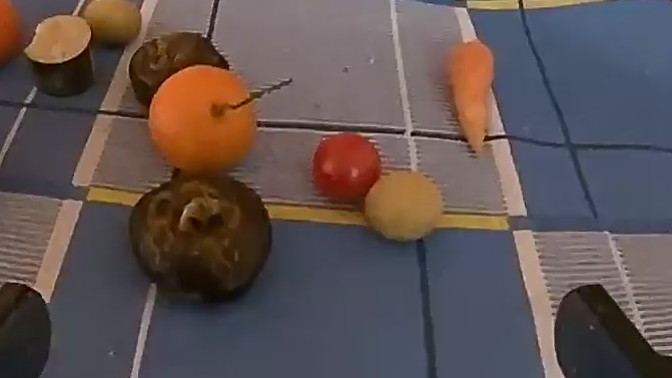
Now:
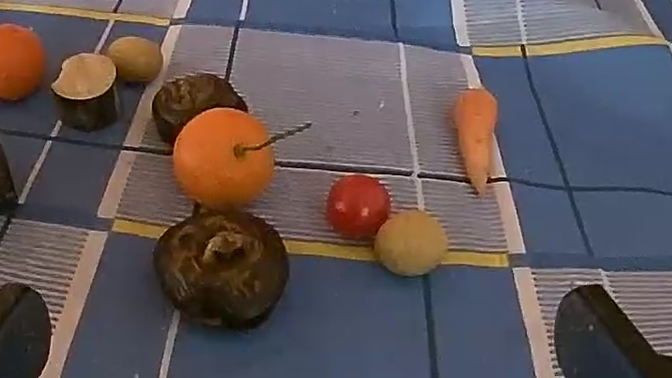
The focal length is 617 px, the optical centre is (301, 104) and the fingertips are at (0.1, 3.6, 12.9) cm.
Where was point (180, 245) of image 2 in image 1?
[156, 212]
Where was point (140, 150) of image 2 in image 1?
[117, 115]
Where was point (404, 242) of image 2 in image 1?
[396, 204]
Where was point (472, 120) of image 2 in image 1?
[467, 76]
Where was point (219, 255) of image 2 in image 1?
[196, 221]
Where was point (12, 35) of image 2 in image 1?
out of view
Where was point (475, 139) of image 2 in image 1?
[471, 95]
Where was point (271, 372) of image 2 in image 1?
[255, 347]
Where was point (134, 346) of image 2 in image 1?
[108, 321]
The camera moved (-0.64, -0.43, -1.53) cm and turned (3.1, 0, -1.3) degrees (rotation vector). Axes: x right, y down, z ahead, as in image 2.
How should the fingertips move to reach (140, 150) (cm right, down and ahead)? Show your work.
In image 1: (117, 115)
Lens distortion: small
Corrected for the turn = (117, 115) rotated by (-3.1, 0, 1.3) degrees = (116, 144)
Shift in x = 116 - 140 = -24 px
Pixels from centre = 116 - 301 = -185 px
Depth = (focal length × move right - pixels from centre × move ahead) / shift = (617 × (-0.64) - (-185) × (-1.53)) / (-24) = (-394.88 - 283.05) / (-24) = -677.93 / (-24) = 28.2 cm
Right of the camera ≈ -7.5 cm
Down from the camera ≈ 2.2 cm
From the fingertips = (right, down, depth) - fingertips = (-7.5, 2.2, 28.2) - (0.1, 3.6, 12.9) = (-7.6, -1.4, 15.3) cm
Is that point where the fingertips would close? no
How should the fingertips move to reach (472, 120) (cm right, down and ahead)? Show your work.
In image 1: (467, 76)
Lens distortion: small
Corrected for the turn = (467, 76) rotated by (-3.1, 0, 1.3) degrees = (467, 113)
Shift in y = 113 - 120 = -7 px, too small to triangulate
Estimated depth ≈ 28.9 cm
Right of the camera ≈ 8.2 cm
Down from the camera ≈ 0.8 cm
From the fingertips = (right, down, depth) - fingertips = (8.2, 0.8, 28.9) - (0.1, 3.6, 12.9) = (8.1, -2.8, 16.0) cm
Is that point where the fingertips would close? no
